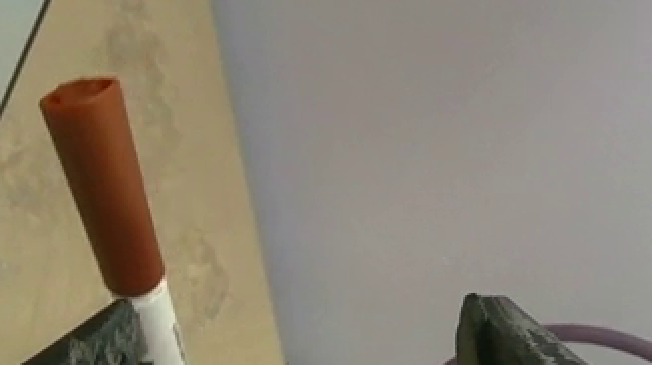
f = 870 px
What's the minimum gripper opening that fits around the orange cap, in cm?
1.1 centimetres
